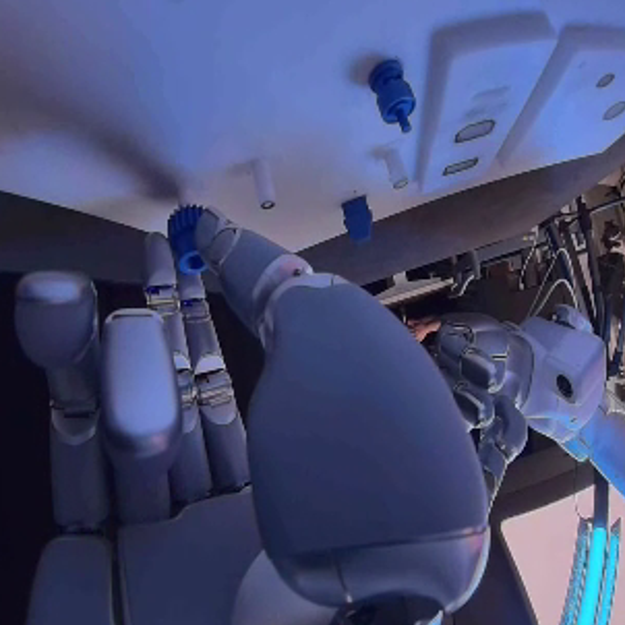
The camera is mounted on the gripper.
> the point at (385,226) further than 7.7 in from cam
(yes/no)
yes
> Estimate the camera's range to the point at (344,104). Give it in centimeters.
10.8
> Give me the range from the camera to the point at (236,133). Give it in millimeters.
105
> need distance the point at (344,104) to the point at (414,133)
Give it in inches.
2.0
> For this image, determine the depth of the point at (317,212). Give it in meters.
0.208
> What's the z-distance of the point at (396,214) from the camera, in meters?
0.262
